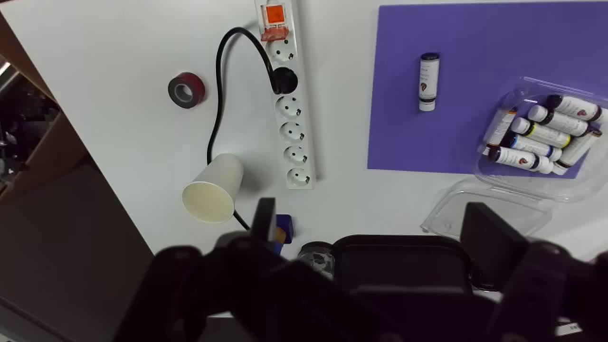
Q1. Which one is farther, camera-wise: the mat at <403, 142> or the tall black coffee machine at <403, 261>?
A1. The tall black coffee machine

Q2. So how far away from us is the container at <484, 173> in this picture (inches)?
A2. Roughly 22.9 in

Q3. Roughly how far is the mat at <403, 142> from the container at <484, 173> in the actual scene (inches)?
A3. Roughly 5.8 in

Q4. Which is farther out, point <46, 137> or point <194, 175>?
A4. Point <46, 137>

Q5. For this image, determine the depth of point <180, 84>. Report lengths in inches.
A5. Roughly 21.4 in

Q6. Next, the distance between the tall black coffee machine at <403, 261> and point <194, 175>. Report lengths in inches.
A6. Roughly 17.1 in

Q7. Who's closer to the camera, point <258, 116> or point <382, 34>?
A7. Point <382, 34>

Q8. Not the pixel distance, the real one: how far is point <262, 61> from point <46, 137> (inches)?
A8. Roughly 32.1 in

